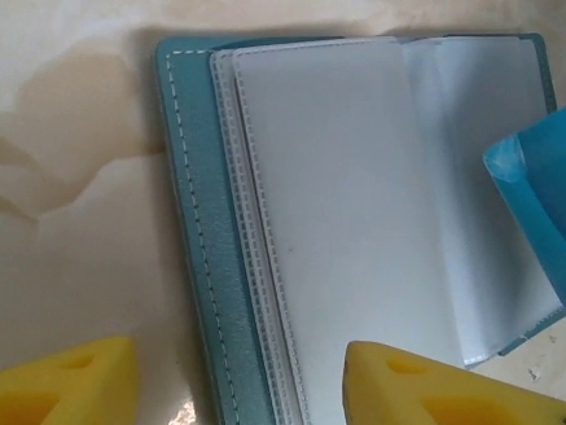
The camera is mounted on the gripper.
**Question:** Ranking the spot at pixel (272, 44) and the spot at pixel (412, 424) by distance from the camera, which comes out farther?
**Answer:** the spot at pixel (272, 44)

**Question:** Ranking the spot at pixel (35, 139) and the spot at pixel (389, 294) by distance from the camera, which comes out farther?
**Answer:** the spot at pixel (389, 294)

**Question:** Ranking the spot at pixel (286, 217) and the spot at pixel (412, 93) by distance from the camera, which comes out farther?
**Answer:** the spot at pixel (412, 93)

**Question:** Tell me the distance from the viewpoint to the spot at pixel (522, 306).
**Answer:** 179 mm

